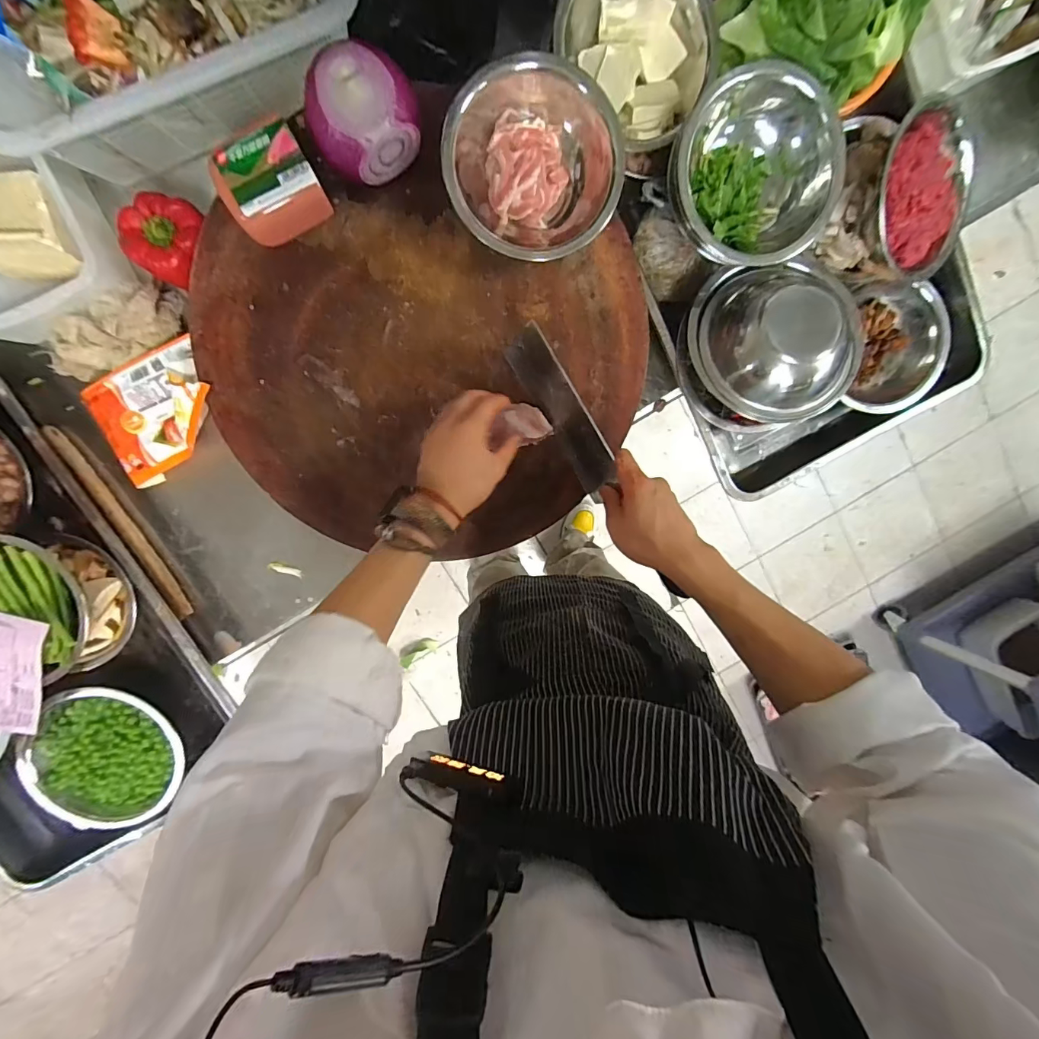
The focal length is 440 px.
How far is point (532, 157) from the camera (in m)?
0.401
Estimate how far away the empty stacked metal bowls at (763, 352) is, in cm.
50.0
